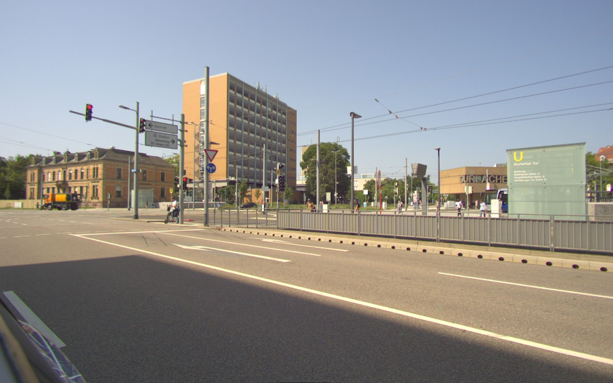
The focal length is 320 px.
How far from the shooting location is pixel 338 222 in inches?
491

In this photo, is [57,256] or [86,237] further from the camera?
[86,237]

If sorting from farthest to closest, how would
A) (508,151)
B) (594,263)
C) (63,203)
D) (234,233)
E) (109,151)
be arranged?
(109,151) > (63,203) > (508,151) > (234,233) > (594,263)

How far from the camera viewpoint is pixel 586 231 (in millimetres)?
7811

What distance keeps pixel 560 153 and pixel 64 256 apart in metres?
21.7

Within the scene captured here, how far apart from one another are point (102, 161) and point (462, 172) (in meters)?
76.2

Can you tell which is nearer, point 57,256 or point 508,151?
point 57,256

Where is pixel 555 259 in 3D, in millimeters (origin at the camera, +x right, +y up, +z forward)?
(6129, -1632, 7703)

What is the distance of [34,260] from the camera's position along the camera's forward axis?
747cm

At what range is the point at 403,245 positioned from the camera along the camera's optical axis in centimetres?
1024

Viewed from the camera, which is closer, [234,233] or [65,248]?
[65,248]

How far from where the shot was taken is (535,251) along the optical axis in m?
8.32

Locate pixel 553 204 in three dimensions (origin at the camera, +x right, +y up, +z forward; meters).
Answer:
(13.34, -0.74, 16.86)

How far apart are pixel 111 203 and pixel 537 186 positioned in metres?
80.6

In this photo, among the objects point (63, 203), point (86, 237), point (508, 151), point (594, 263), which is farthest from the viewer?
point (63, 203)

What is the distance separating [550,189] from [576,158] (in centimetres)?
185

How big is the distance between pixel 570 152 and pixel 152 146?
75.7 ft

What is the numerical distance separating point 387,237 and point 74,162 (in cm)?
9098

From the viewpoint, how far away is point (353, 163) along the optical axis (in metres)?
12.4

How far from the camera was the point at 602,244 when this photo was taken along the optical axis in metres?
7.65

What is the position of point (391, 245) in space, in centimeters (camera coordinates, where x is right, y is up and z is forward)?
(294, -176, 1043)

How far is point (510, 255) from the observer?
27.3 ft

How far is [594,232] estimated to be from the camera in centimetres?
772
